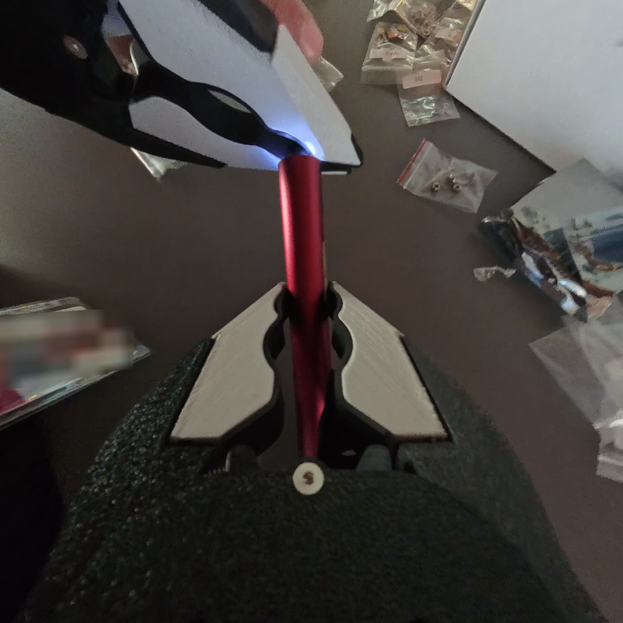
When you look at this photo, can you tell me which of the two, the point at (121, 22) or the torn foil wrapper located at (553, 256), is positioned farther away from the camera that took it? The torn foil wrapper located at (553, 256) is deeper.
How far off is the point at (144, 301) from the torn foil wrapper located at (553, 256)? Looks like 10.4 in.
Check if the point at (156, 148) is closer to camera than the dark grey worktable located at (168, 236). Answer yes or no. Yes
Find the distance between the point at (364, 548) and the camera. I'd estimate 1.7 in.
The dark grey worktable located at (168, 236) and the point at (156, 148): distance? The distance is about 3.0 in.
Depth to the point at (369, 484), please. It's about 2.0 in away.
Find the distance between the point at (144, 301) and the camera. 7.1 in.
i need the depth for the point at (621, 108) The camera is 5.7 in from the point at (621, 108).
